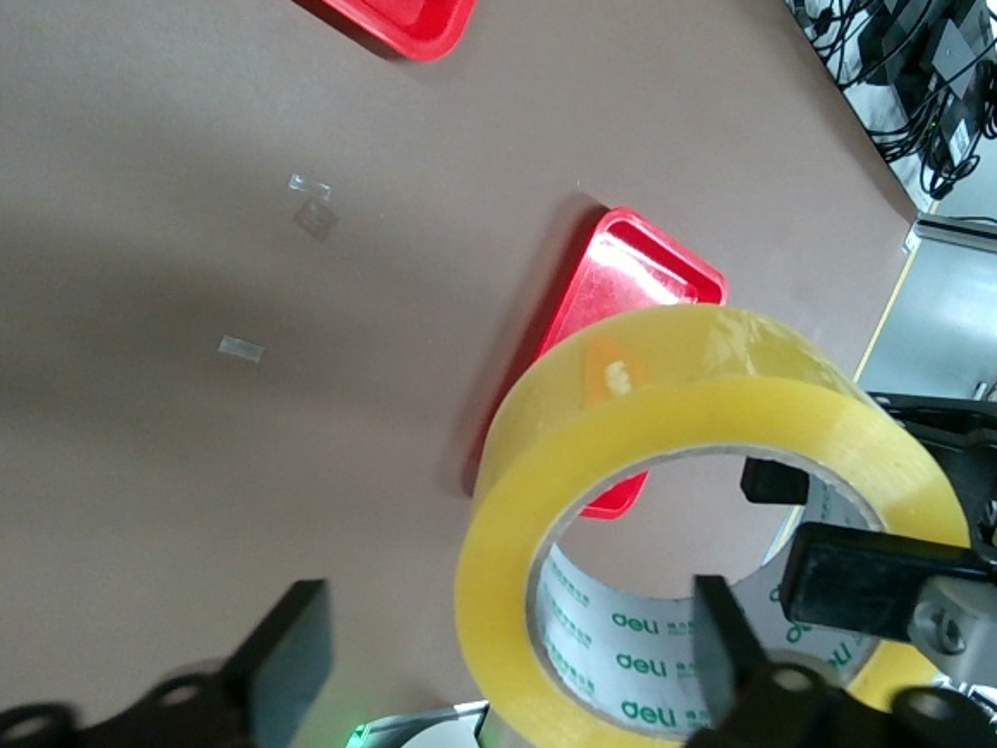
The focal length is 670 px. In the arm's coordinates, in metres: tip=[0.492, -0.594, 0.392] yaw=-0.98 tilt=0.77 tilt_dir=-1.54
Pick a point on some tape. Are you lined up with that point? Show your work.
Tape: pixel (581, 662)
Going straight down, the gripper lands at: (465, 546)
Error right in the image ~ 0.029 m
Error up in the image ~ -0.058 m
Image right, in the arm's axes = (cos(yaw), sin(yaw)) = (cos(-0.98), sin(-0.98)) = (0.557, -0.830)
Image up, in the arm's axes = (-sin(yaw), cos(yaw)) = (0.830, 0.557)
Move = error right * image right + error up * image up = 0.029 * (0.557, -0.830) + (-0.058) * (0.830, 0.557) = (-0.032, -0.056) m
Goal = tip + move = (0.492, -0.594) + (-0.032, -0.056) = (0.460, -0.650) m
Distance to move = sqrt((-0.032)**2 + (-0.056)**2) = 0.064 m
Lined up (within 0.02 m)? 0.064 >= 0.02, so no
